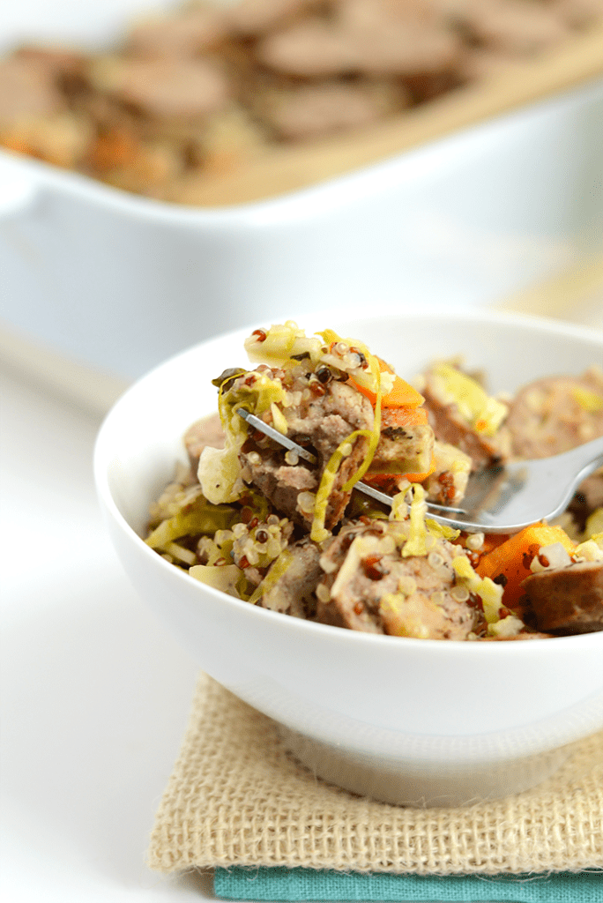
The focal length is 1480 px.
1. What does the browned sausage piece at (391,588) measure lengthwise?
around 3.1 centimeters
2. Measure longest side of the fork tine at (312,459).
around 4.7 centimeters
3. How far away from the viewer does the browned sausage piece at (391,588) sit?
around 27.7 centimeters
